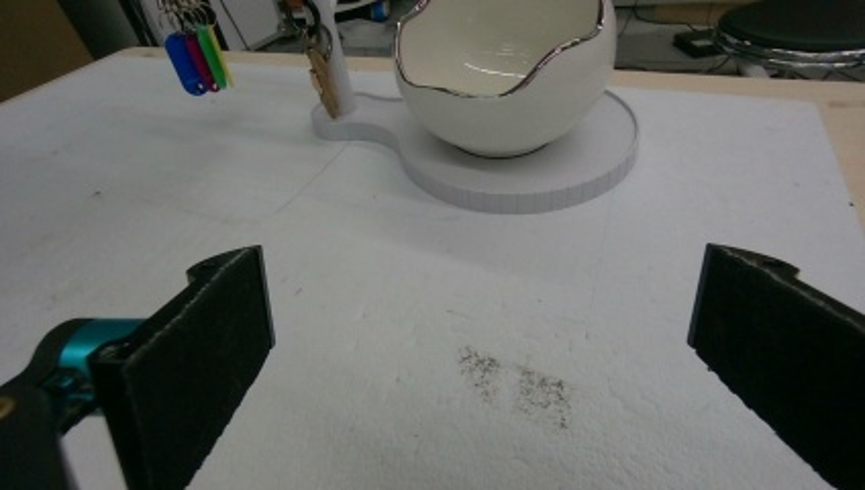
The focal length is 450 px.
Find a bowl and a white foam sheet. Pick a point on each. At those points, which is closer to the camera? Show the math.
Bowl: pixel (502, 62), depth ≈ 31.7 cm
White foam sheet: pixel (482, 364), depth ≈ 19.7 cm
Depths: 19.7 < 31.7
Answer: white foam sheet
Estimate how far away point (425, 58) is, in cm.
29.4
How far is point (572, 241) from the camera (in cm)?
24.7
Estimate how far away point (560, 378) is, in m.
0.188
